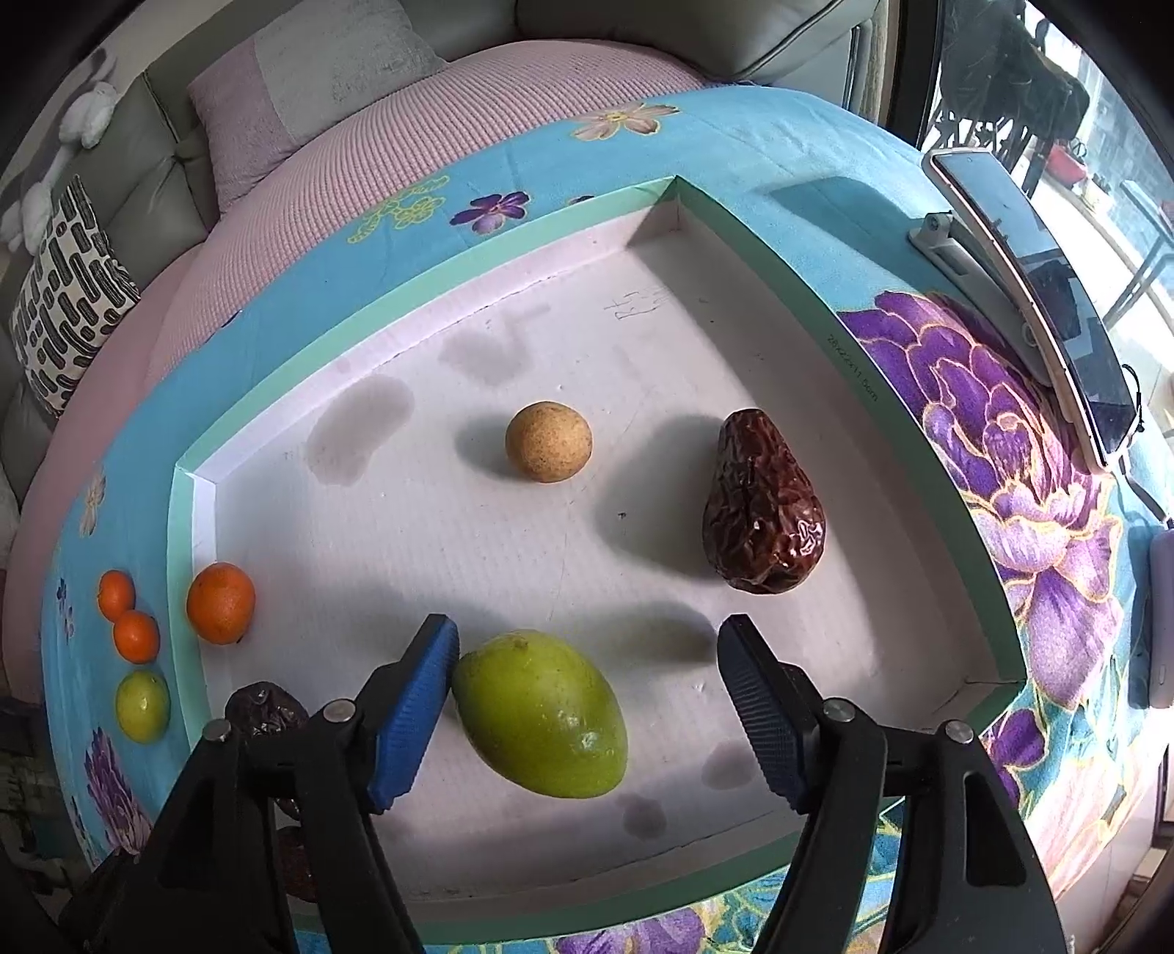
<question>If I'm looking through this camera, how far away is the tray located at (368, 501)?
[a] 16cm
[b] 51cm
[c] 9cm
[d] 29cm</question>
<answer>[a] 16cm</answer>
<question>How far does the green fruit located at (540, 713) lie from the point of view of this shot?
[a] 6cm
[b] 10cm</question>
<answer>[b] 10cm</answer>
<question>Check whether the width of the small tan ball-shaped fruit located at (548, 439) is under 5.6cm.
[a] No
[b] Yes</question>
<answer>[b] Yes</answer>
